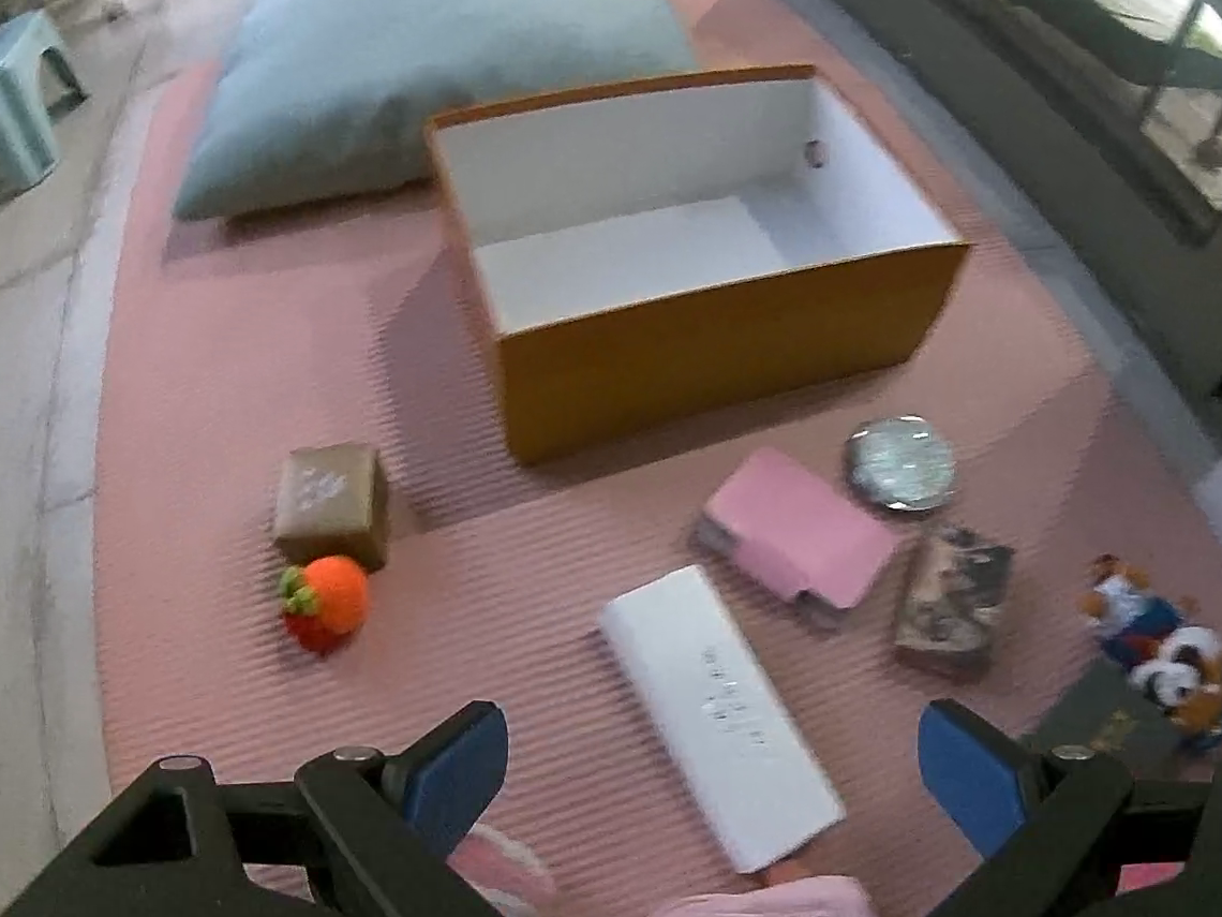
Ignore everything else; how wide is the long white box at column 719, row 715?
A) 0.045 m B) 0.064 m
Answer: B
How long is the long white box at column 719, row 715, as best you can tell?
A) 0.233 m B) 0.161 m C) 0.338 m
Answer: B
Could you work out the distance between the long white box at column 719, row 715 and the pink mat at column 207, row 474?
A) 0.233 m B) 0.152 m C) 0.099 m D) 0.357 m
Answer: D
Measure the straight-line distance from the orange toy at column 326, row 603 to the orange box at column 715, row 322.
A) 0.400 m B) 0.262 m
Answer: B
